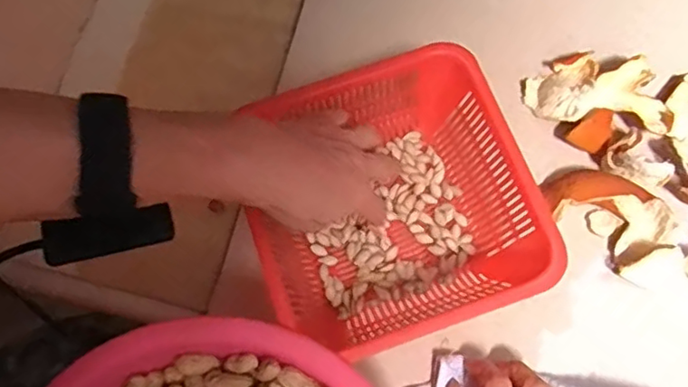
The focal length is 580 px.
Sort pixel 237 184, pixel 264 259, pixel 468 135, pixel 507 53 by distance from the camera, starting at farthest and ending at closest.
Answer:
pixel 507 53 > pixel 468 135 > pixel 264 259 > pixel 237 184

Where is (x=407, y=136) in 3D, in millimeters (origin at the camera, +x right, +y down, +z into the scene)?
(52, -47, 475)

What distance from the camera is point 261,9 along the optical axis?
1.768 feet

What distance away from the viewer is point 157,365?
1.216 ft

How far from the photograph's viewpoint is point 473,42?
1.685 ft

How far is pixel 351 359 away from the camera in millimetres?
352

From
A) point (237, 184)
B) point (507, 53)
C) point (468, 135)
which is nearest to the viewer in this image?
point (237, 184)

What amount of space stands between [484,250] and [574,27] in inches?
8.99

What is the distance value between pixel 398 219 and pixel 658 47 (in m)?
0.287

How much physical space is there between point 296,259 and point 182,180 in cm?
15.3

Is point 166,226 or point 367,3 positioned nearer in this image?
point 166,226

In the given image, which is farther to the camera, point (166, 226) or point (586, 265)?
point (586, 265)

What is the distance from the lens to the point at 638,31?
52.1 cm

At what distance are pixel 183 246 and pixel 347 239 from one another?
140mm

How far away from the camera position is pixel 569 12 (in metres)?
0.521

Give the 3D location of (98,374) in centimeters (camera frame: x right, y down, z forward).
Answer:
(-15.1, 11.2, 35.6)

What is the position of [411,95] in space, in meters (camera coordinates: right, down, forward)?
(0.052, -0.076, 0.446)

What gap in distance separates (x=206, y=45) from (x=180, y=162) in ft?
0.868

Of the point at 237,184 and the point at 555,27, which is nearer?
the point at 237,184

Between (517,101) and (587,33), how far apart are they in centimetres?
10.0

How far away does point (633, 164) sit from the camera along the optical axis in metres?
0.451

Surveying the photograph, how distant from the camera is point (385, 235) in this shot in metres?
0.451

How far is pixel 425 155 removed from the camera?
0.470m
